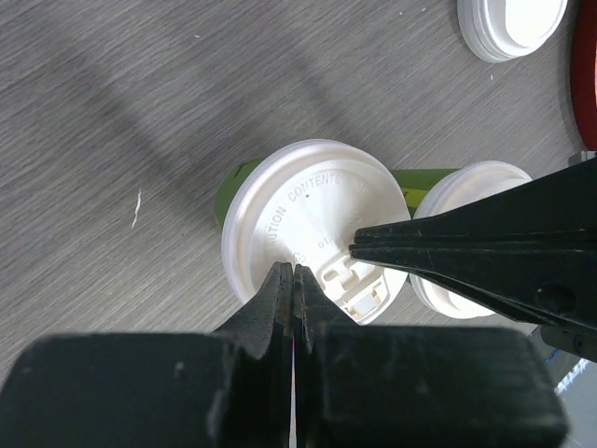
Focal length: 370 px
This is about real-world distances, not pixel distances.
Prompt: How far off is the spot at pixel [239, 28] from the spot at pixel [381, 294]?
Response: 0.18 meters

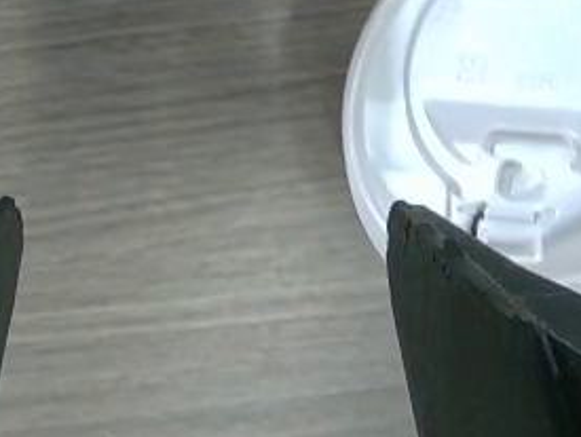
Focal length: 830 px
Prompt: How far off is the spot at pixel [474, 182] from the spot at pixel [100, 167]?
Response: 0.08 meters

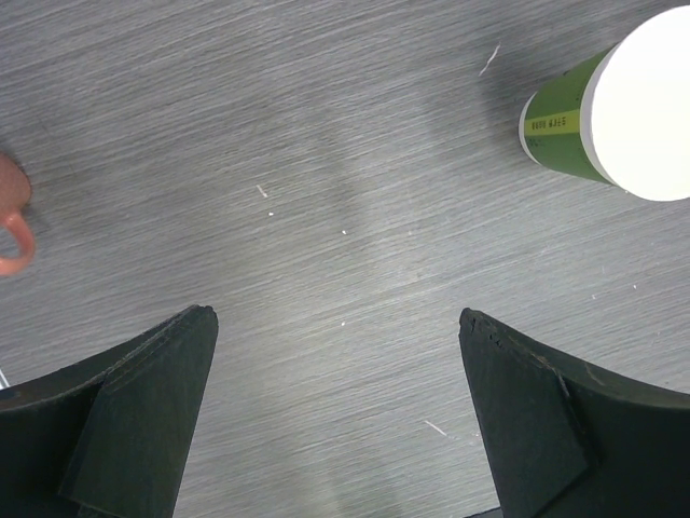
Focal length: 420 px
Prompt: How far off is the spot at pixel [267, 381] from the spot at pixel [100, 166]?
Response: 0.20 meters

